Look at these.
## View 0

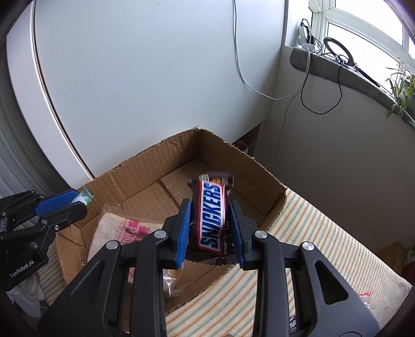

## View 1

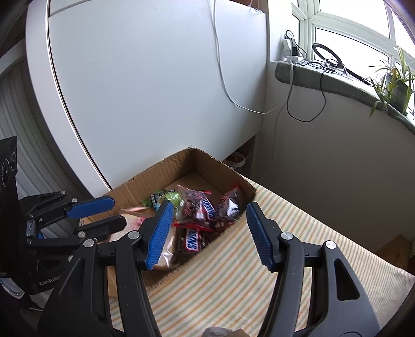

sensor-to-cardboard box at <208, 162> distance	30 cm
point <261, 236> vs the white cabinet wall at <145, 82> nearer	point <261, 236>
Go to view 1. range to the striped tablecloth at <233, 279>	18 cm
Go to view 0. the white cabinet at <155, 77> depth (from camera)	21 cm
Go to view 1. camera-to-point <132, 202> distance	27 cm
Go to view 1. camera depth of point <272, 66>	48 cm
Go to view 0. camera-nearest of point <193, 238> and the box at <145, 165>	point <193, 238>
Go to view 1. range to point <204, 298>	16 cm
